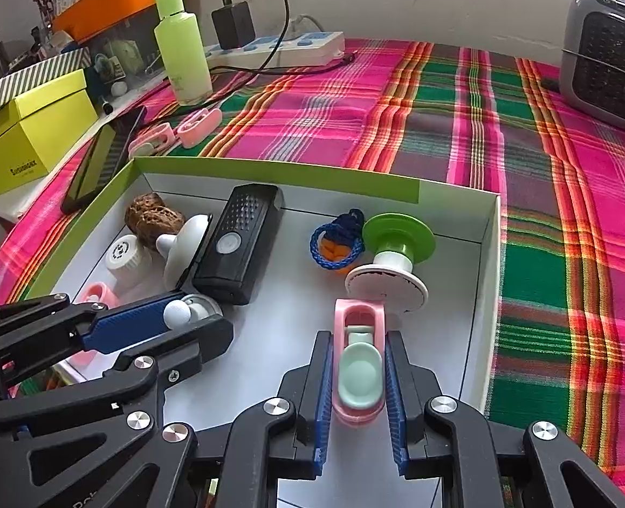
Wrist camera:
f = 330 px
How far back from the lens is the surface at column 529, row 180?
179 mm

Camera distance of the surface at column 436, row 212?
151 mm

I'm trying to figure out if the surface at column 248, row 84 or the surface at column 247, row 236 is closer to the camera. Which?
the surface at column 247, row 236

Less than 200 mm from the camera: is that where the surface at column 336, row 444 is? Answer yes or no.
yes

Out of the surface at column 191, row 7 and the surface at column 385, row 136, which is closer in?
the surface at column 385, row 136

